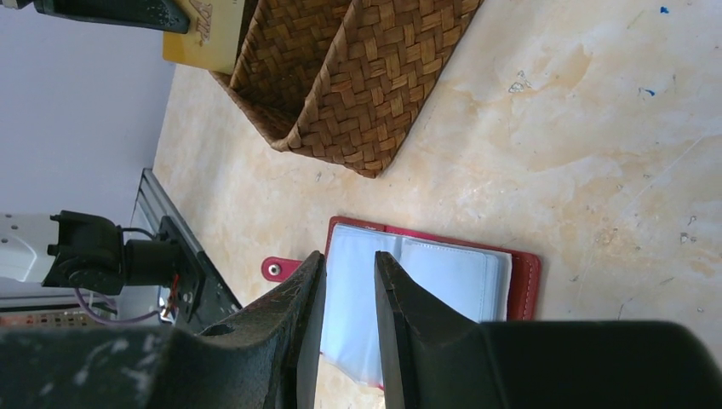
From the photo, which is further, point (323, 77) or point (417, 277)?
point (417, 277)

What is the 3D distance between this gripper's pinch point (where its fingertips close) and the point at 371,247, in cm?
9.9

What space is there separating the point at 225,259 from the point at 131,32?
1.595ft

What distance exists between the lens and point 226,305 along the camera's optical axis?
41.0cm

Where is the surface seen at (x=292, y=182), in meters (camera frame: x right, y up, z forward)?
(-0.064, 0.022, 0.340)

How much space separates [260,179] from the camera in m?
0.384

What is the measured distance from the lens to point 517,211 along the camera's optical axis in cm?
18.7

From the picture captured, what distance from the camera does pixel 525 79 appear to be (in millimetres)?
191

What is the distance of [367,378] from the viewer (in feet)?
0.769

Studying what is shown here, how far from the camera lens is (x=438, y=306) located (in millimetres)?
89

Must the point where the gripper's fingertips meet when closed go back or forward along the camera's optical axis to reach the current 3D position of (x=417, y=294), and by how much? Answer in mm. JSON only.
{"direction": "back", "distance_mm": 52}

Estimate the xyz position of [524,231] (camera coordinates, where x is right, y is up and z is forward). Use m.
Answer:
(0.082, -0.012, 0.183)

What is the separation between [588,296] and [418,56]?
15.1 cm

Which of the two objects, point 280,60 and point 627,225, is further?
point 280,60

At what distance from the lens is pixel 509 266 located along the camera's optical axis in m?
0.177

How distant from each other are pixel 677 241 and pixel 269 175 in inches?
12.60

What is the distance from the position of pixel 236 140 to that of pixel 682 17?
0.406 meters

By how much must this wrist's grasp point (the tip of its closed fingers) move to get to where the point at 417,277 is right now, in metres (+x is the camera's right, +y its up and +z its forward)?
(0.037, -0.020, 0.065)

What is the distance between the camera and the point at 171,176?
61.2 centimetres

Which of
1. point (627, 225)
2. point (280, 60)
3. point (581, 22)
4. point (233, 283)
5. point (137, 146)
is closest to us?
point (627, 225)

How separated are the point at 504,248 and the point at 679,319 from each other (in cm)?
7.3

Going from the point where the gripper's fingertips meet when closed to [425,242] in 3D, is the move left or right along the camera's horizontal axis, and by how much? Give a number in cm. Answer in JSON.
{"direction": "right", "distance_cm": 4.1}

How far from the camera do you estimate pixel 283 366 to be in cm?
6.7

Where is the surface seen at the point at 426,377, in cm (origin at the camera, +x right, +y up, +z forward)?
(0.9, -2.4, 5.1)

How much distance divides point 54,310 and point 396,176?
32.58 inches

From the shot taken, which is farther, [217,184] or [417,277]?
[217,184]

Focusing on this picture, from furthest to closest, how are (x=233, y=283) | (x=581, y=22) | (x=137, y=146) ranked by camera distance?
(x=137, y=146), (x=233, y=283), (x=581, y=22)
